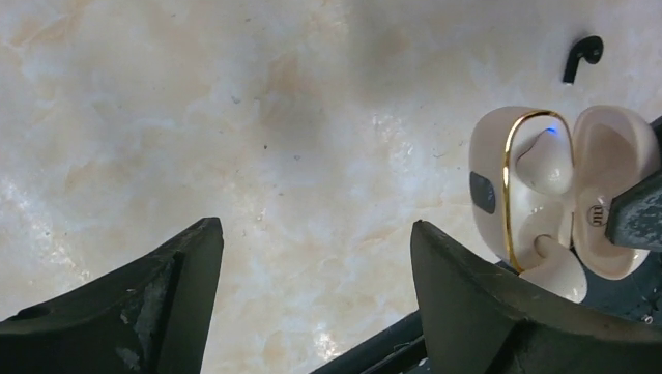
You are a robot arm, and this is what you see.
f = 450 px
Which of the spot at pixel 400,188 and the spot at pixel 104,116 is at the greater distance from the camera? spot at pixel 400,188
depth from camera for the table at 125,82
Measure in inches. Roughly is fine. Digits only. 8
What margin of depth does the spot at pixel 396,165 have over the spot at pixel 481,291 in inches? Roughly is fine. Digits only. 7
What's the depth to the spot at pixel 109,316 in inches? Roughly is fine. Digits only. 3
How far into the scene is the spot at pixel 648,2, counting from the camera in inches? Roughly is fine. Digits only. 11
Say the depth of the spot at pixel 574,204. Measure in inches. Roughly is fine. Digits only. 5
